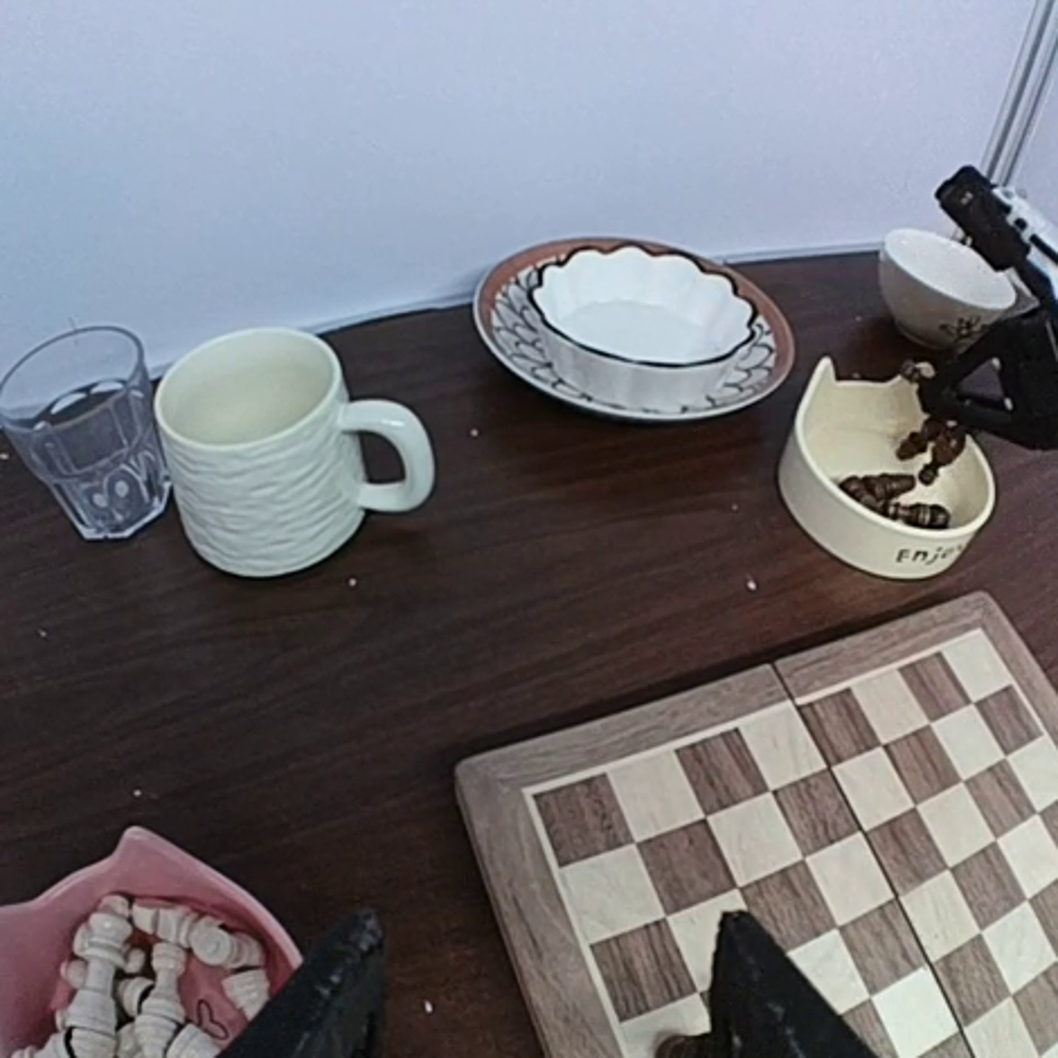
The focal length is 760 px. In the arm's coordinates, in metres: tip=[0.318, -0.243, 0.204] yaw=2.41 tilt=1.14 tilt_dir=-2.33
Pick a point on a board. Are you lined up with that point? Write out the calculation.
Board: at (890, 791)
Going straight down, the gripper lands at: (514, 1046)
Offset right in the image ≈ 0.152 m
Offset up in the image ≈ 0.092 m
Image right, in the arm's axes = (cos(yaw), sin(yaw)) = (cos(2.41), sin(2.41)) = (-0.744, 0.668)
Image up, in the arm's axes = (-sin(yaw), cos(yaw)) = (-0.668, -0.744)
Move = offset right · image right + offset up · image up = 0.152 · (-0.744, 0.668) + 0.092 · (-0.668, -0.744) = (-0.175, 0.033) m
Target = tip + move = (0.318, -0.243) + (-0.175, 0.033) = (0.143, -0.210) m
Distance to move = √((-0.175)² + 0.033²) = 0.178 m
Lined up (within 0.02 m)? 0.178 ≥ 0.02, so no
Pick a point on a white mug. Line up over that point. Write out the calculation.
White mug: at (300, 482)
Going straight down, the gripper lands at: (514, 1046)
Offset right in the image ≈ -0.104 m
Offset up in the image ≈ 0.218 m
Image right, in the arm's axes = (cos(yaw), sin(yaw)) = (cos(2.41), sin(2.41)) = (-0.744, 0.668)
Image up, in the arm's axes = (-sin(yaw), cos(yaw)) = (-0.668, -0.744)
Move = offset right · image right + offset up · image up = -0.104 · (-0.744, 0.668) + 0.218 · (-0.668, -0.744) = (-0.068, -0.232) m
Target = tip + move = (0.318, -0.243) + (-0.068, -0.232) = (0.250, -0.475) m
Distance to move = √((-0.068)² + (-0.232)²) = 0.242 m
Lined up already (within 0.02 m)? 0.242 ≥ 0.02, so no
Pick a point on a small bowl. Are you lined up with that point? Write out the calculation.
Small bowl: at (849, 426)
Going straight down, the gripper lands at: (514, 1046)
Offset right in the image ≈ 0.195 m
Offset up in the image ≈ 0.328 m
Image right, in the arm's axes = (cos(yaw), sin(yaw)) = (cos(2.41), sin(2.41)) = (-0.744, 0.668)
Image up, in the arm's axes = (-sin(yaw), cos(yaw)) = (-0.668, -0.744)
Move = offset right · image right + offset up · image up = 0.195 · (-0.744, 0.668) + 0.328 · (-0.668, -0.744) = (-0.364, -0.114) m
Target = tip + move = (0.318, -0.243) + (-0.364, -0.114) = (-0.046, -0.357) m
Distance to move = √((-0.364)² + (-0.114)²) = 0.381 m
Lined up (within 0.02 m)? 0.381 ≥ 0.02, so no
